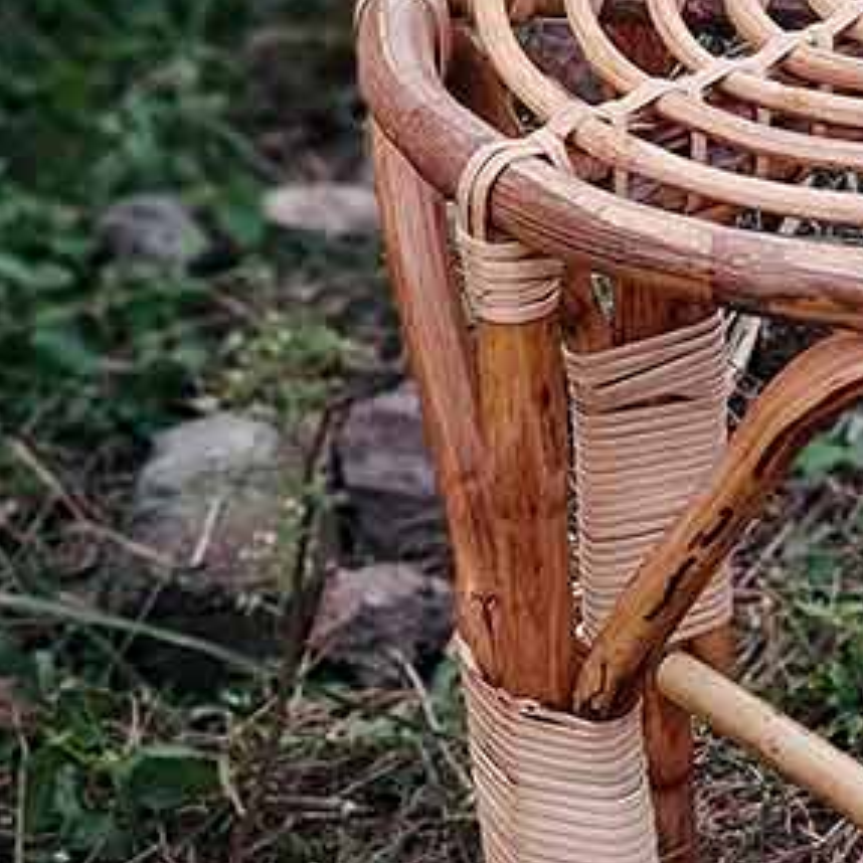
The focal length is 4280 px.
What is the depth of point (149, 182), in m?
2.05
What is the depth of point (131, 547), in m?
1.77
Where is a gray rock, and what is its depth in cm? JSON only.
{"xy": [212, 526], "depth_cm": 176.6}
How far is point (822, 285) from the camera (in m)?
1.20
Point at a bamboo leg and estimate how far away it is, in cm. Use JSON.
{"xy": [529, 662], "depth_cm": 130.9}
